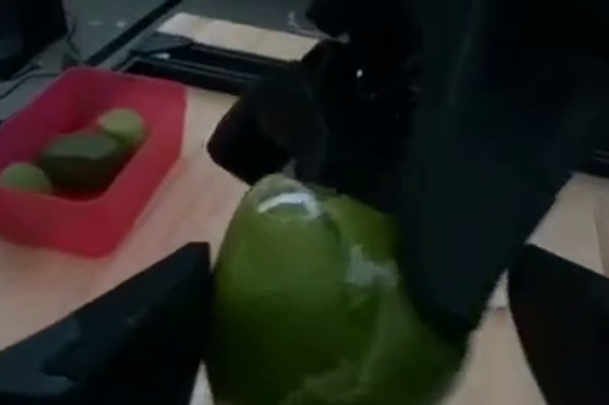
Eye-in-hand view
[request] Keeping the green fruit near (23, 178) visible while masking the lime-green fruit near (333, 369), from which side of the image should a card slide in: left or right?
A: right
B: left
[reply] A: right
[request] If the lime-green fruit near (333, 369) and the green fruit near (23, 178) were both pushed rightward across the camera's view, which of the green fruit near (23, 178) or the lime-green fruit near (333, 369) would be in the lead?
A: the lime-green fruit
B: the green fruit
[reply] A: the lime-green fruit
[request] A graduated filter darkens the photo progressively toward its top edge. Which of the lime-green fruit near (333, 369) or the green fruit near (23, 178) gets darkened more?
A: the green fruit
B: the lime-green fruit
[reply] A: the green fruit
